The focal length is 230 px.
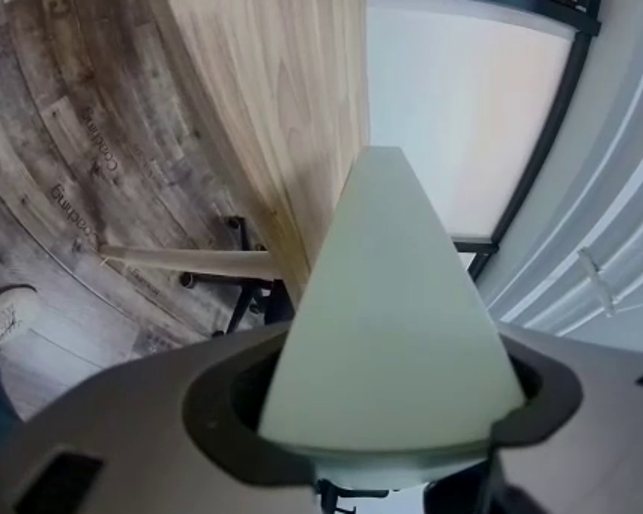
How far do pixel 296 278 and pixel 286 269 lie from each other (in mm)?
19

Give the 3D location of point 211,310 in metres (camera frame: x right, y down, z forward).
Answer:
(-0.531, 0.263, 1.110)

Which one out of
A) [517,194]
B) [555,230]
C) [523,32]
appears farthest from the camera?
[517,194]

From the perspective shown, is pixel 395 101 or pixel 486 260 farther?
pixel 486 260

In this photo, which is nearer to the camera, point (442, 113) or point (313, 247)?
point (313, 247)

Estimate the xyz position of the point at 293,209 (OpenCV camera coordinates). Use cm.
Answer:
(-2.8, -4.5, 22.1)

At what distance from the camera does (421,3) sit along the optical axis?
0.472 meters

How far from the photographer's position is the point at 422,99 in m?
0.792

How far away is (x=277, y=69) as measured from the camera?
0.144 meters

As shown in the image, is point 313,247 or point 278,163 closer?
point 278,163

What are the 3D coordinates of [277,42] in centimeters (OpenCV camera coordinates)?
(-4.5, -16.0, 13.2)

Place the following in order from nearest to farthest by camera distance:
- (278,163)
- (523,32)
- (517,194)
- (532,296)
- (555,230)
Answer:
(278,163), (523,32), (555,230), (517,194), (532,296)

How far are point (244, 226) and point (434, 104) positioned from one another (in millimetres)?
1099

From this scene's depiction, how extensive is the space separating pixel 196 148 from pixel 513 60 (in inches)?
56.14

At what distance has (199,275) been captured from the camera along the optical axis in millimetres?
940

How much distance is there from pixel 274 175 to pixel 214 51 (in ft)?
0.325

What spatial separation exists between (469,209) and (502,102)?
72.0 cm

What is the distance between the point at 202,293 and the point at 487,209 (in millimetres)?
1682

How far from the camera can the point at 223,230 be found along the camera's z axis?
113.8cm

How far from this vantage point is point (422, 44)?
1.968 ft

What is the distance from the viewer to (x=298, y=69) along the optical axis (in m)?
0.172

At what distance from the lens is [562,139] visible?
0.600 meters

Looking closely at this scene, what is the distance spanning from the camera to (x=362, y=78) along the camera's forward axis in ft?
1.588
